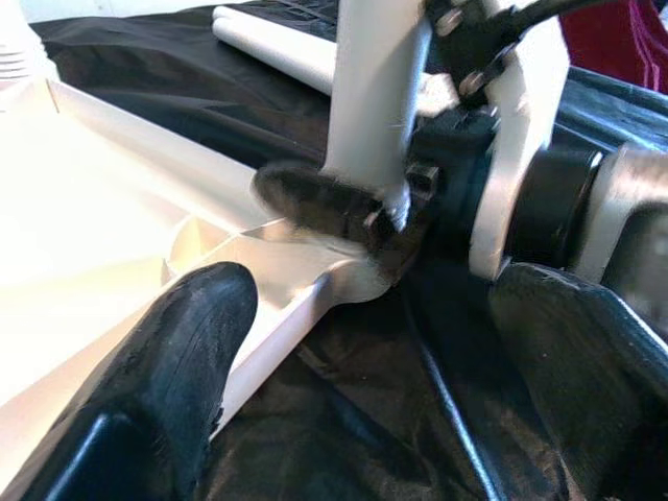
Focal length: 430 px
Question: between pixel (385,341) and pixel (221,115) which is further from camera
Answer: pixel (221,115)

Question: Which sits closer to the camera, pixel (553,399) or pixel (467,243), in this frame?
Answer: pixel (553,399)

Question: Report the point-to-point distance between pixel (478,95) and pixel (221,115). In meters, please. Number only.
Answer: 0.254

Question: Is pixel (277,143) less than 0.5 m away from where the picture was taken?
Answer: yes

Question: Could you check if pixel (524,238) is closer to the camera than 0.1 m?
Answer: no

Question: depth from camera for pixel (478,95)
In meters, please. Number only.
Answer: 0.126

